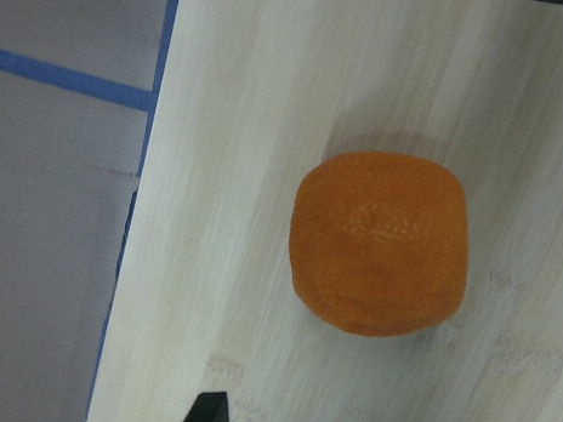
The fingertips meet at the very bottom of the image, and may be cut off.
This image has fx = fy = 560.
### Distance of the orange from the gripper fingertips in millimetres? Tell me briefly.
Roughly 60 millimeters.

